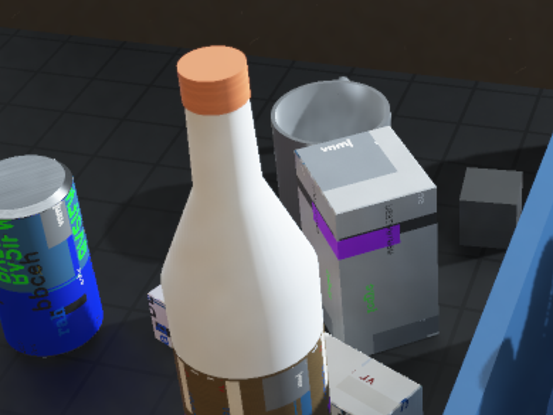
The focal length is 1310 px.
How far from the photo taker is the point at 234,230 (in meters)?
0.594

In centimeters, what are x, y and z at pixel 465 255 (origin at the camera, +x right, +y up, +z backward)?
(13.3, -3.4, -92.0)

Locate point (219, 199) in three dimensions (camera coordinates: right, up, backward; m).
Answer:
(-0.026, 0.004, -0.590)

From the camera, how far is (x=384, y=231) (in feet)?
2.597

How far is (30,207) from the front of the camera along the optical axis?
80.2 cm

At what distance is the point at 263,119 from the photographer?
1.084 metres

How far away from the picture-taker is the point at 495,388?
603mm

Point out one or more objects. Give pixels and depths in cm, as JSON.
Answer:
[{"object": "box", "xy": [372, 238], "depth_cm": 79.2}, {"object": "cube", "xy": [489, 207], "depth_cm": 90.3}, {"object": "bottle", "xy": [247, 330], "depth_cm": 60.7}, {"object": "can", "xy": [36, 254], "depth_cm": 81.8}]

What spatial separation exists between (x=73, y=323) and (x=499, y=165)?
0.353 meters

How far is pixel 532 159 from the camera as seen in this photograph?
1.006m

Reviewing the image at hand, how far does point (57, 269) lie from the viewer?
0.831 metres

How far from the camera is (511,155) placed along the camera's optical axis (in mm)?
1013
